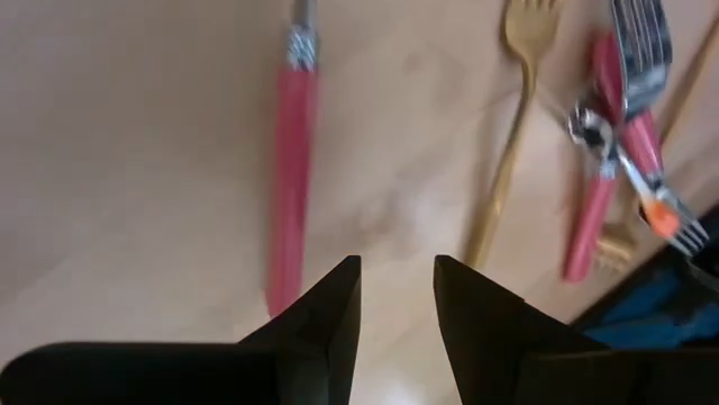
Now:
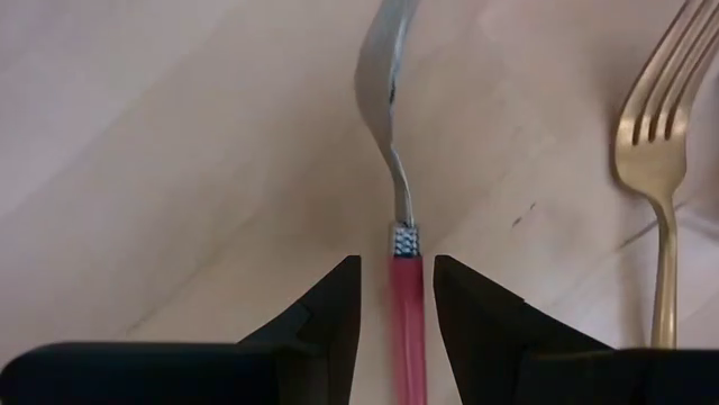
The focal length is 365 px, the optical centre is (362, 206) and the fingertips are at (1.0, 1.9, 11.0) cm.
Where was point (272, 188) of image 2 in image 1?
out of view
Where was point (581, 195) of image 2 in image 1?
[471, 46]
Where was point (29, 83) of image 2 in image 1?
out of view
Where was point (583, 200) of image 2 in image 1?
[471, 52]
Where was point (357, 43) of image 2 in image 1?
out of view
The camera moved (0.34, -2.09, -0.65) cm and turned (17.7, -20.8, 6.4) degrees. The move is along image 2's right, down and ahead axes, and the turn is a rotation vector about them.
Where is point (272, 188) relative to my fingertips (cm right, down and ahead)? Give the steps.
In image 1: out of view, so can't triangulate
Depth ≈ 11.2 cm
Right of the camera = (x − centre x) × depth ÷ focal length = (272 − 362) × 11.2 ÷ 365 = -2.8 cm
Down from the camera = (y − centre y) × depth ÷ focal length = (188 − 206) × 11.2 ÷ 365 = -0.6 cm
Offset = (right, down, depth) − fingertips = (-2.8, -0.6, 11.2) − (1.0, 1.9, 11.0) = (-3.8, -2.5, 0.2) cm
Between the fingers? no
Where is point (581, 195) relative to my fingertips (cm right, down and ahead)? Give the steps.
In image 1: (471, 46)
Lens distortion: small
With the camera's turn undone = (471, 46) rotated by (-17.7, 20.8, -6.4) degrees = (606, 133)
Shift in y = 133 − 195 = -62 px
Pixels from centre = 133 − 206 = -73 px
Depth = (focal length × move down − pixels from centre × move ahead) ÷ shift = (365 × (-2.09) − (-73) × (-0.65)) ÷ (-62) = (-762.85 − 47.45) ÷ (-62) = -810.3 ÷ (-62) = 13.1 cm
Right of the camera = (x − centre x) × depth ÷ focal length = (581 − 362) × 13.1 ÷ 365 = 7.9 cm
Down from the camera = (y − centre y) × depth ÷ focal length = (195 − 206) × 13.1 ÷ 365 = -0.4 cm
Offset = (right, down, depth) − fingertips = (7.9, -0.4, 13.1) − (1.0, 1.9, 11.0) = (6.9, -2.3, 2.1) cm
Between the fingers? no
